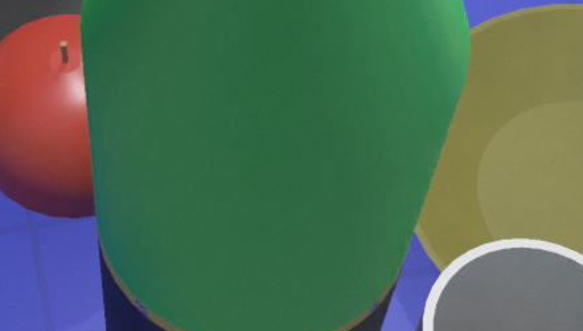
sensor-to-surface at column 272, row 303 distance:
0.311 meters
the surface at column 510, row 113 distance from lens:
0.565 meters
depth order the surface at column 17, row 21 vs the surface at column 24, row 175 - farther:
The surface at column 17, row 21
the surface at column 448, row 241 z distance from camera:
0.513 meters
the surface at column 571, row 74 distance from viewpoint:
0.574 meters
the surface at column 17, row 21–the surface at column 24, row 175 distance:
0.112 meters
